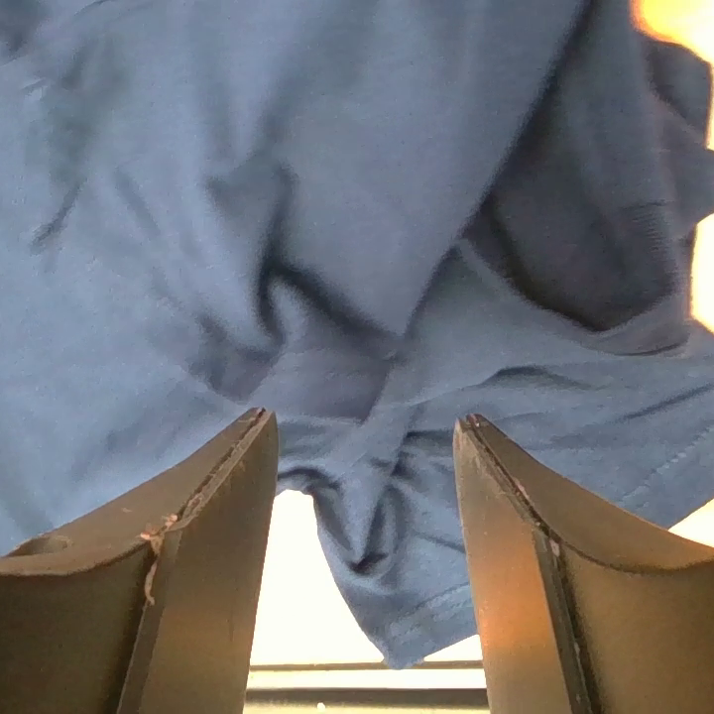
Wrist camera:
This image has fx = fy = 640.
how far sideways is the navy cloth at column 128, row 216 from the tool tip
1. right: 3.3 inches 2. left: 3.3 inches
2. left: 3.3 inches
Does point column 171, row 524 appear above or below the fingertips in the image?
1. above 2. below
2. below
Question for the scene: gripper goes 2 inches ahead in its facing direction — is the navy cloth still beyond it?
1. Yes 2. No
1. Yes
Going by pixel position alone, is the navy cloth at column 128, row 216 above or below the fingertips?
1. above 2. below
1. above
